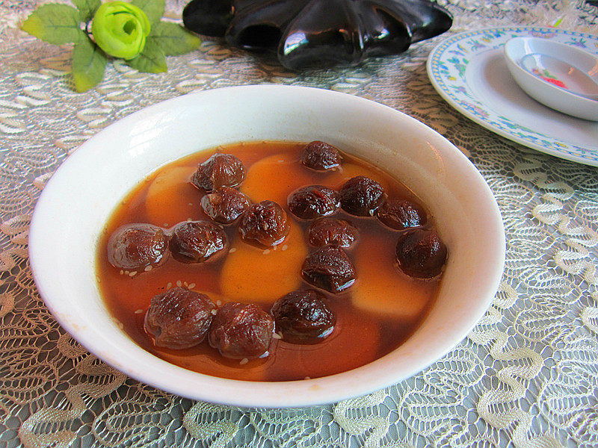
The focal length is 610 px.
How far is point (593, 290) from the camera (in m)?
0.31
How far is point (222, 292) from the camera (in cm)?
27.7
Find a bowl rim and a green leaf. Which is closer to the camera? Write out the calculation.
Bowl rim: at (261, 390), depth ≈ 21.2 cm
Green leaf: at (54, 24), depth ≈ 44.0 cm
Compare the depths: 21.2 < 44.0
Closer: bowl rim
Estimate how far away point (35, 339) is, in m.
0.28
